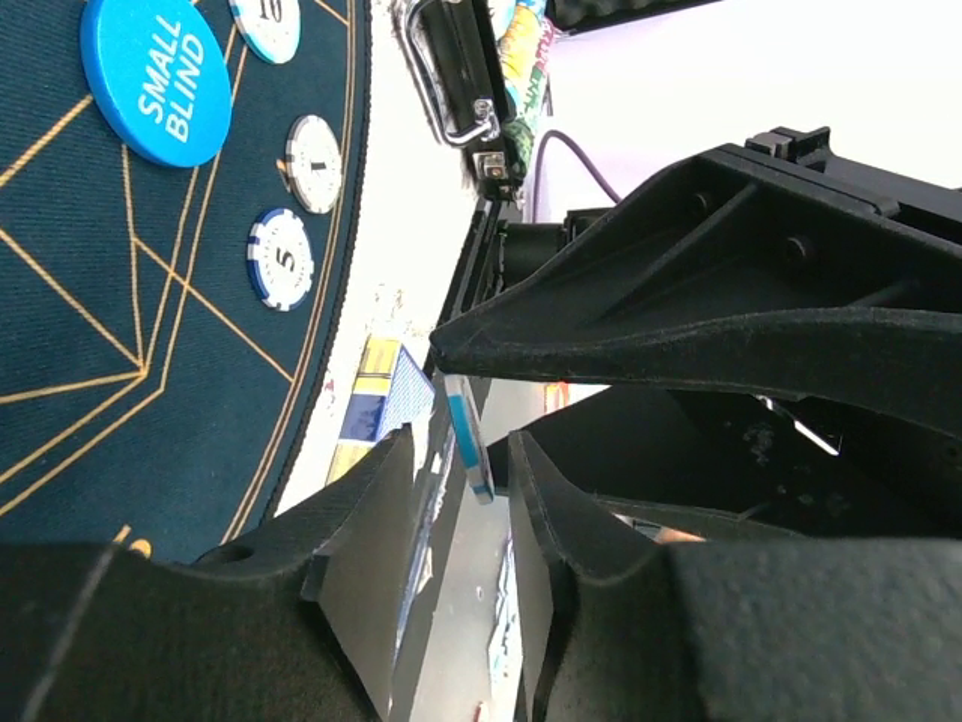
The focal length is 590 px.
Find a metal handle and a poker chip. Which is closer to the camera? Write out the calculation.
Metal handle: pixel (486, 128), depth ≈ 41.5 cm
Poker chip: pixel (278, 244), depth ≈ 22.9 cm
Comparison: 22.9 < 41.5
Closer to the camera: poker chip
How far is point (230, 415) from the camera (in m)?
0.21
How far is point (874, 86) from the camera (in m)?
0.65
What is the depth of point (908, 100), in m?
0.65
